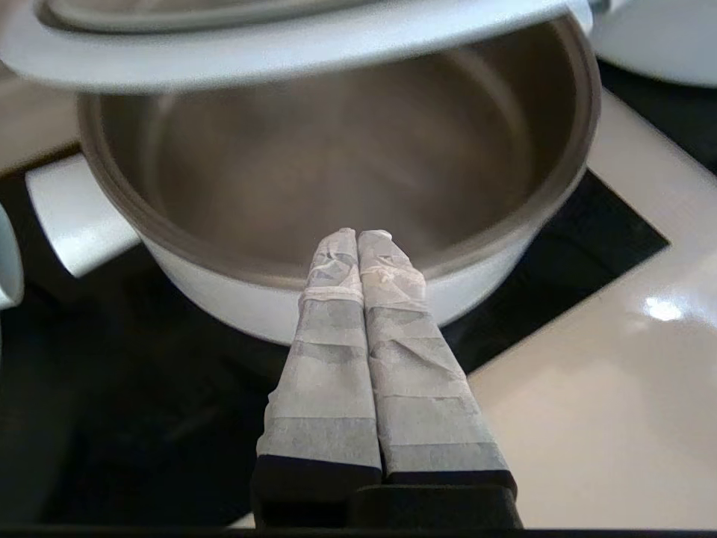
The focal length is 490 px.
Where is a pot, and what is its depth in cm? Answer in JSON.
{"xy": [426, 146], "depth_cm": 40.1}
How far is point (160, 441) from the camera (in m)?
0.311
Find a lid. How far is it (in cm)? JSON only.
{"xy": [91, 45], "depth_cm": 16.9}
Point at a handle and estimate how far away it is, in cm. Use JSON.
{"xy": [91, 234], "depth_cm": 27.6}
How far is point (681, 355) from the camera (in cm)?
33.6
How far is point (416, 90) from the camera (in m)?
0.415
